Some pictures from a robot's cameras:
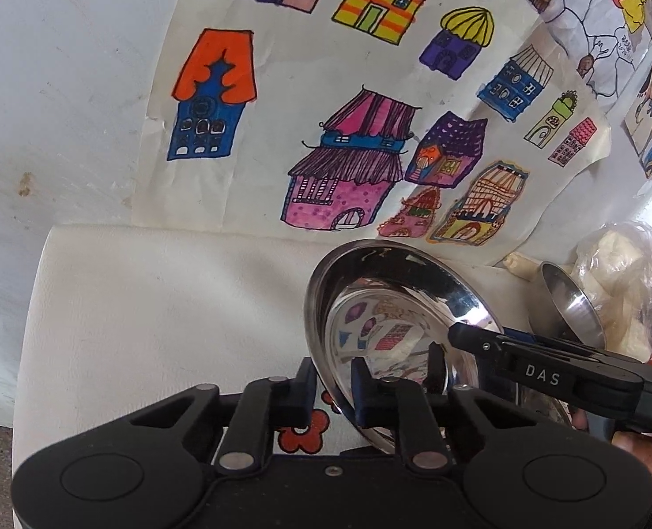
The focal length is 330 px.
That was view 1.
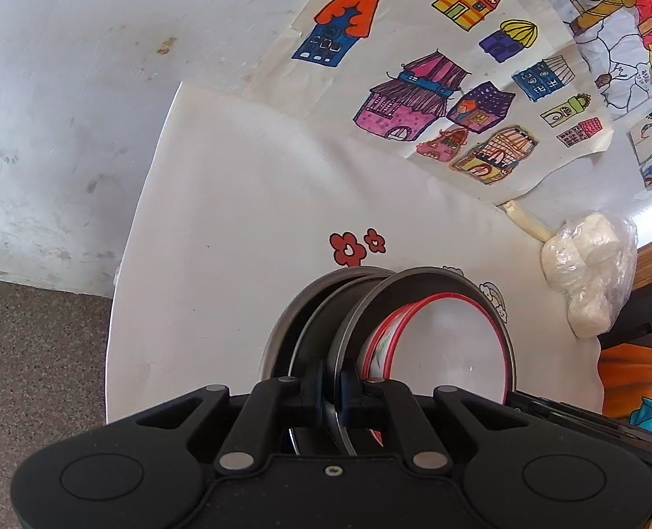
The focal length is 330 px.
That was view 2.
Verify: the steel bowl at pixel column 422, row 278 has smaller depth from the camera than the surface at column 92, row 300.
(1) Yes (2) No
1
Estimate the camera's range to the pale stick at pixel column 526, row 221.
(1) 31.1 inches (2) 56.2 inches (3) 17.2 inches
3
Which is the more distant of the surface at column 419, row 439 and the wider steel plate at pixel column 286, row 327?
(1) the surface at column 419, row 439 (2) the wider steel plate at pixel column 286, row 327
2
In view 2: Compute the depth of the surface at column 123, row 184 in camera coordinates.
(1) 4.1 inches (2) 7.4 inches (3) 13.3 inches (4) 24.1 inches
3
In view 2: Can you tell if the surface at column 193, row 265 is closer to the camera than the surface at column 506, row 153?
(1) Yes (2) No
1
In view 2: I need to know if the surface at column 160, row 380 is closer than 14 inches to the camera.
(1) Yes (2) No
1
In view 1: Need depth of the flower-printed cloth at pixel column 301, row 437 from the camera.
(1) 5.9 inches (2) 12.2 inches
1
